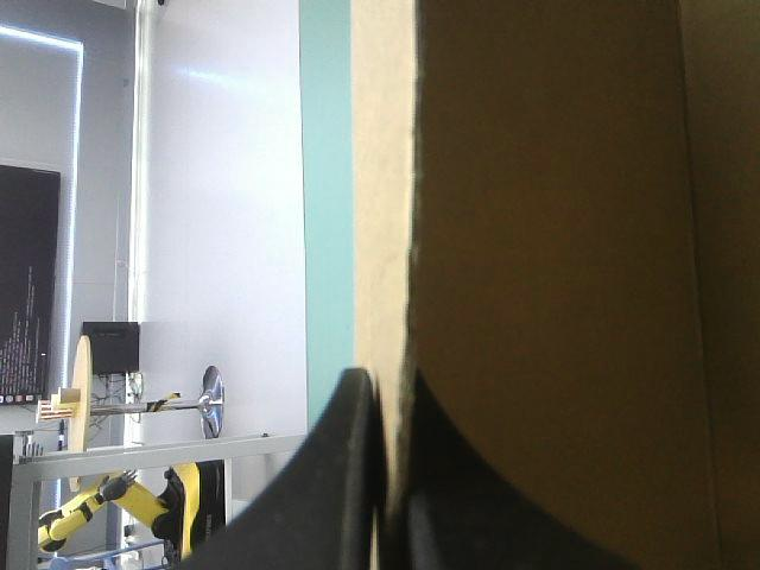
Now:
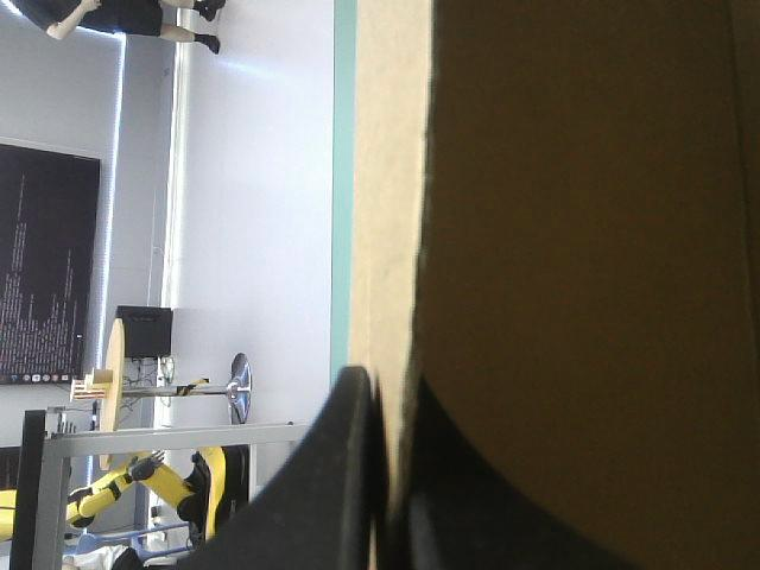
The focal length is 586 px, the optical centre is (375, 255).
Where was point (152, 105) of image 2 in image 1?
[112, 116]
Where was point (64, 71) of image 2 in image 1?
[20, 84]
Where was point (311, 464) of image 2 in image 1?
on the gripper
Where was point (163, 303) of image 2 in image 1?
[130, 317]
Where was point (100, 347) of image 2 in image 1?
[65, 365]
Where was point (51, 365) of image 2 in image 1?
[14, 385]
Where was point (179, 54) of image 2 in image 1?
[139, 63]
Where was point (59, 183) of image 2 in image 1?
[18, 198]
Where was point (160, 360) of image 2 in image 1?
[129, 376]
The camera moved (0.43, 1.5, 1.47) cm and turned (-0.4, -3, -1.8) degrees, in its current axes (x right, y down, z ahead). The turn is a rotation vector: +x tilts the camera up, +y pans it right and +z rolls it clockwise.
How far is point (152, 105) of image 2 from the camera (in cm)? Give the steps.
Match in image 1: (112, 116)
Lens distortion: small
With the camera's turn undone = (112, 116) rotated by (0.4, 3, 1.8) degrees = (152, 107)
Disparity in y = 107 - 105 = 2 px, too small to triangulate
Estimated depth ~ 496.7 cm
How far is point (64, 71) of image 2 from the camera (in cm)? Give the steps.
Match in image 1: (20, 84)
Lens distortion: small
With the camera's turn undone = (20, 84) rotated by (0.4, 3, 1.8) degrees = (65, 74)
Disparity in y = 74 - 71 = 3 px, too small to triangulate
Estimated depth ~ 464.4 cm
